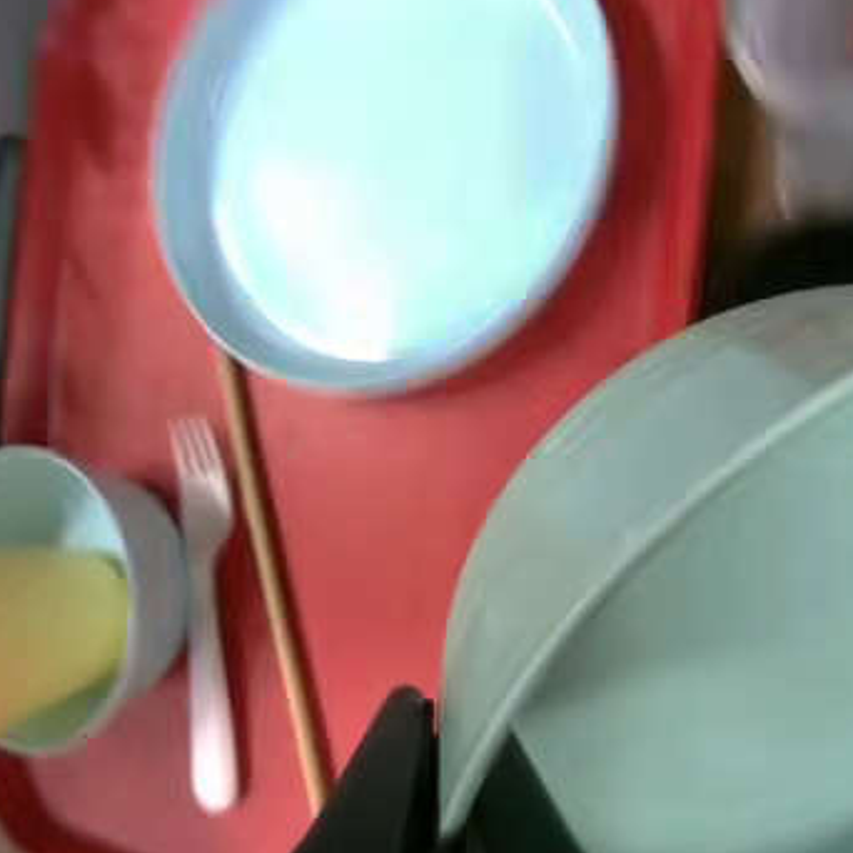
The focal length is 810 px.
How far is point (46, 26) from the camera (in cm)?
36.6
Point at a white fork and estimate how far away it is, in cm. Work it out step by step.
Pixel: (205, 487)
Edge pixels: (197, 417), (222, 808)
Span in pixels = √((222 - 197)² + (808 - 417)²) = 392 px
Real span ≈ 15.9 cm
Distance = focal length × real span / span in pixels = 810 × 15.9 / 392 = 32.9 cm
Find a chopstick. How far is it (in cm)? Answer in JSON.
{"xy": [238, 407], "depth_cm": 32.8}
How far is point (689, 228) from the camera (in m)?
0.249
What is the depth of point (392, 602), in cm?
30.2
